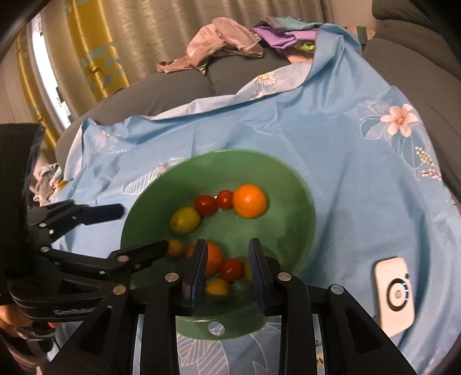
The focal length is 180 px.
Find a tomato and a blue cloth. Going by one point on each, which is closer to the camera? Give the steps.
Tomato: at (232, 269), depth ≈ 17.6 cm
Blue cloth: at (360, 179), depth ≈ 23.8 cm
Comparison: 17.6 < 23.8
Closer to the camera: tomato
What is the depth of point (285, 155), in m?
0.318
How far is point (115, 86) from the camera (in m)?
0.714
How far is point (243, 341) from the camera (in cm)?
13.6
